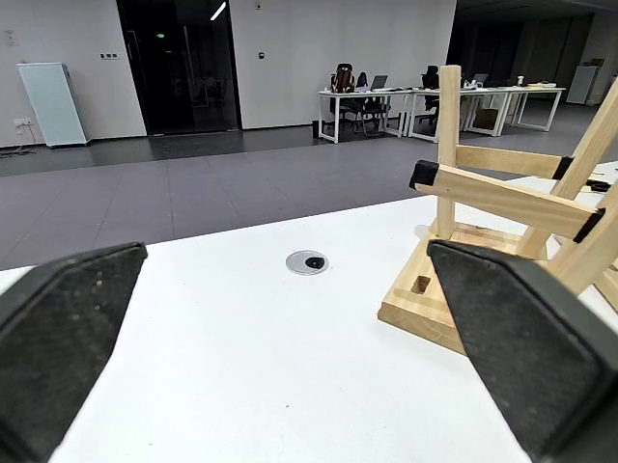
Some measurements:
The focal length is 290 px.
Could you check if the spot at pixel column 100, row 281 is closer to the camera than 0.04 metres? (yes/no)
no
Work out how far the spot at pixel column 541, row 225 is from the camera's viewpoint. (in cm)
21.3 centimetres
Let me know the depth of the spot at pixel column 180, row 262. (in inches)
16.9 inches
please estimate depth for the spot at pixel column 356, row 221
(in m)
0.557 metres
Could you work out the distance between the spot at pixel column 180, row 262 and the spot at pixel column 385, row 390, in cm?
32.7 centimetres
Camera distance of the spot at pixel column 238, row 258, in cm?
44.1 centimetres
